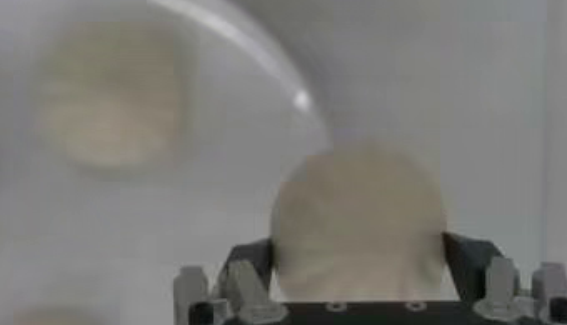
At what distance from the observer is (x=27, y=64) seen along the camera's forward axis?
0.311 meters

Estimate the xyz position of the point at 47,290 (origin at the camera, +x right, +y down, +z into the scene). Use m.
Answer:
(-0.129, 0.070, 0.321)

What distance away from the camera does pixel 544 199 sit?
1.415 feet

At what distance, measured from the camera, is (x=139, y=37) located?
322 millimetres

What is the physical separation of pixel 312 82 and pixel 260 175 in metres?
0.073

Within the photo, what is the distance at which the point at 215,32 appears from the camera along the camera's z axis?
0.328m

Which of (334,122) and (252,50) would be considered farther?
(334,122)

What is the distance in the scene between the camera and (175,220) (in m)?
0.341

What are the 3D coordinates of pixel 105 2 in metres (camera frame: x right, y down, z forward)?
(-0.098, -0.089, 0.311)

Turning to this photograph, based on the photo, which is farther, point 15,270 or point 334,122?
point 334,122

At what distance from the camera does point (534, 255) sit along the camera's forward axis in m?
0.430

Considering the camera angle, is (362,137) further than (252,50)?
Yes

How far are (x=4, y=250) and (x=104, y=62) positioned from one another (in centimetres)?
11.5

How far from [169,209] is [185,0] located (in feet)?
0.405

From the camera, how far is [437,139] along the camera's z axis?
1.315 feet

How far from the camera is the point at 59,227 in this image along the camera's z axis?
32.2cm

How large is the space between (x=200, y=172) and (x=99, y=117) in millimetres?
66

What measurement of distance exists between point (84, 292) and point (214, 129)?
118mm

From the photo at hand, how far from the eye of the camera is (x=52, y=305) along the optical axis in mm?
322

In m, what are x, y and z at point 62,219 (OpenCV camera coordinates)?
(-0.123, 0.031, 0.323)

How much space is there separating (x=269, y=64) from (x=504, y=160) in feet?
0.690
